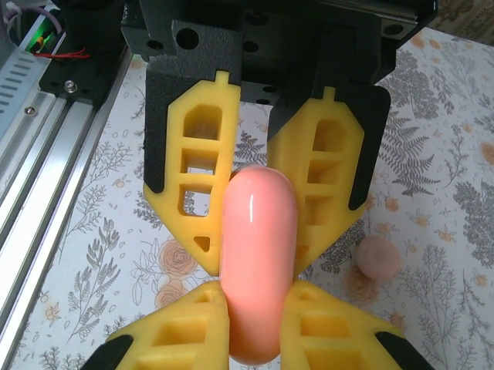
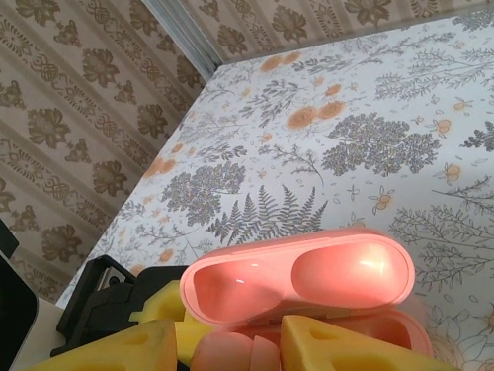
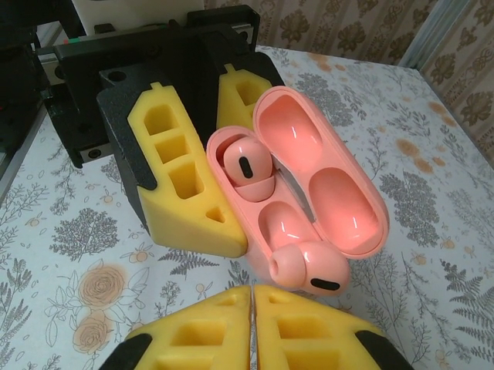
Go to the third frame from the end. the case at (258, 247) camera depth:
7.8 centimeters
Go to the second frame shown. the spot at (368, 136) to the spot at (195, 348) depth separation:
32.1 centimeters
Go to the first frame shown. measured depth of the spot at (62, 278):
27.0 centimeters
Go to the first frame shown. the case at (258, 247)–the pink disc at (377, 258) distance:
28.7 centimeters
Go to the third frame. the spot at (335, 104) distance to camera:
54.3 centimeters
